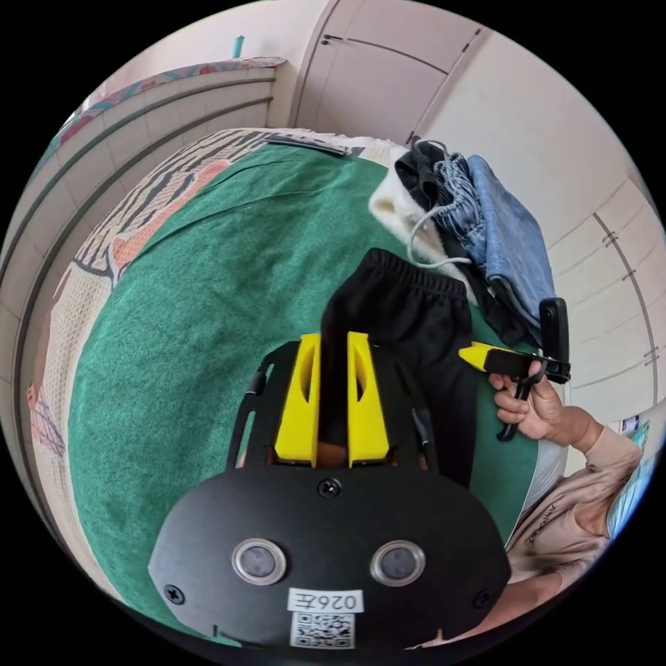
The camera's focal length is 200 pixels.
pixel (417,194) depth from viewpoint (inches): 10
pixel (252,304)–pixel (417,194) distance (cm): 33
